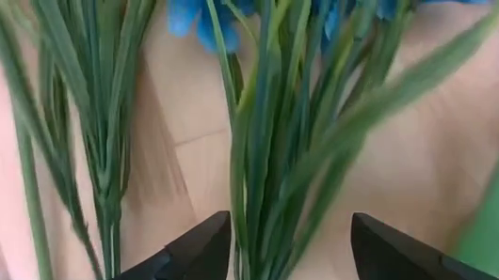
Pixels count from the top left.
* **the stem seen at [24, 139] offset left or right of the jaws (inches; use signs: + is right):** -4.6
* **the stem seen at [24, 139] depth along approach from the jaw tips (inches):** 1.3
* **in-hand camera vertical offset from the tool axis to the stem seen at [24, 139] (inches; count up as positive):** 0.9
